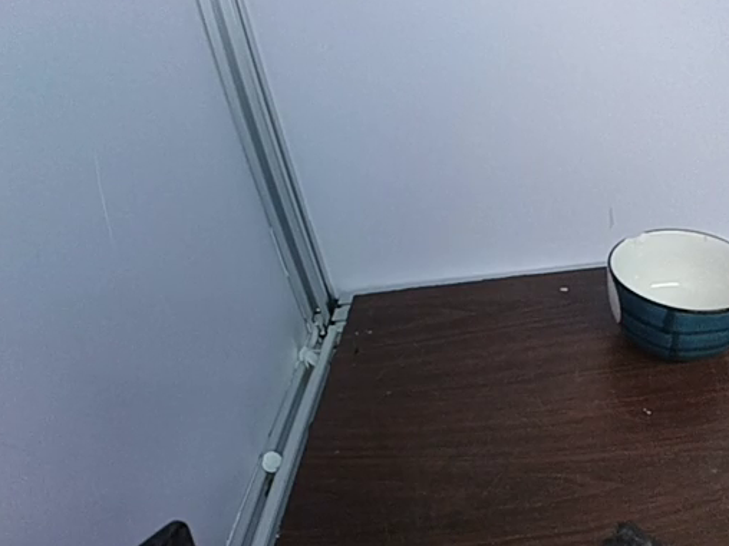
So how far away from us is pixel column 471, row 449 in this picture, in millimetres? 283 mm.
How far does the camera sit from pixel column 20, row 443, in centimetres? The camera is 17.7 cm from pixel column 20, row 443.
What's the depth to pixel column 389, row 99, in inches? Approximately 16.4 in.
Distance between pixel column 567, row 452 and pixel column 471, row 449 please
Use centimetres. Estimated: 6.1 cm.
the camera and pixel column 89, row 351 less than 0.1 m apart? no
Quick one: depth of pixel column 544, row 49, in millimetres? That's 366 mm.
